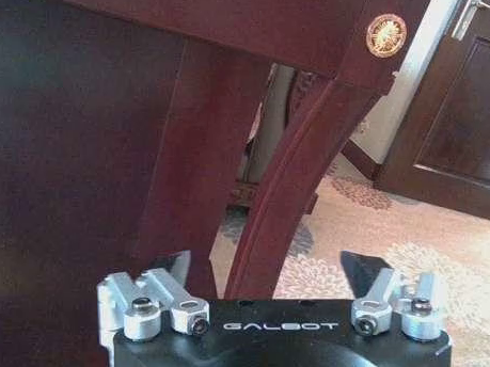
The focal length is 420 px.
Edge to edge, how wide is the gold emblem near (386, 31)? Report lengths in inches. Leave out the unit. 1.6
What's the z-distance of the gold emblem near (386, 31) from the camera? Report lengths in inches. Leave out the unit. 16.2
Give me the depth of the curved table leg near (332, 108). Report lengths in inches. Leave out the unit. 18.3
